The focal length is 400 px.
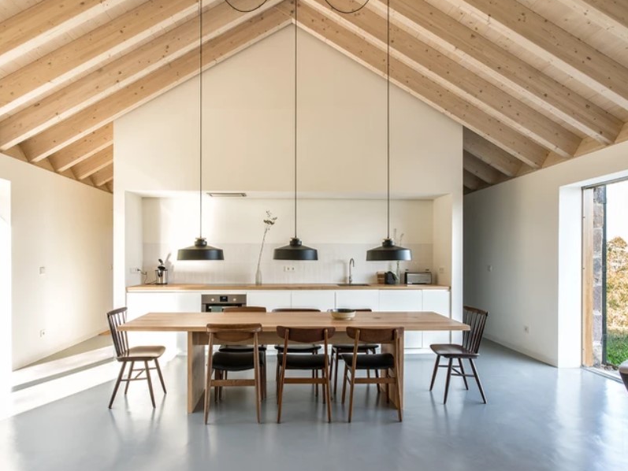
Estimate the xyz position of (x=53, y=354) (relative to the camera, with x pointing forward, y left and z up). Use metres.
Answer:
(5.52, 3.64, -1.66)

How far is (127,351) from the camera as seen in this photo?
3.89 meters

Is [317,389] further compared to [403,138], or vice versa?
[403,138]

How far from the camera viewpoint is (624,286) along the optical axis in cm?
483

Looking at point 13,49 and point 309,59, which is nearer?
point 13,49

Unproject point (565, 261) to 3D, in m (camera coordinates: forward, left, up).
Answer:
(5.14, -3.15, -0.34)

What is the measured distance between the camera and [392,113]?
5738 millimetres

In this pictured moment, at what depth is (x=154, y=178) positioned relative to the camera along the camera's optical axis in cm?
551

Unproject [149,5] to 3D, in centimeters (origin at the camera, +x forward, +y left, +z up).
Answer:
(410, 166, 231)

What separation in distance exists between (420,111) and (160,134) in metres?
3.62

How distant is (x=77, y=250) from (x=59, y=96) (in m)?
2.67

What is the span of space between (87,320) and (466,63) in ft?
22.0

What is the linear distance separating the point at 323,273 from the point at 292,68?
9.99 feet

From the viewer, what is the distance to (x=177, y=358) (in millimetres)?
5525

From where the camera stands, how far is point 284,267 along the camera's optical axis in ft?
20.9

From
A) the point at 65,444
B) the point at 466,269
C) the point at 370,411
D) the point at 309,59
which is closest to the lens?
the point at 65,444

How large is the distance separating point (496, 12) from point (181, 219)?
4.84m

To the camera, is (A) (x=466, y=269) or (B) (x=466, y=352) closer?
(B) (x=466, y=352)

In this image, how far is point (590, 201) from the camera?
16.9 feet

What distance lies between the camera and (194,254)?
369cm

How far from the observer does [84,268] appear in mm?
6500

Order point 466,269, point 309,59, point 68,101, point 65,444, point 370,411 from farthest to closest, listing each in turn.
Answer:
point 466,269 > point 309,59 > point 68,101 > point 370,411 > point 65,444

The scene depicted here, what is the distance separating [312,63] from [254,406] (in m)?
4.52
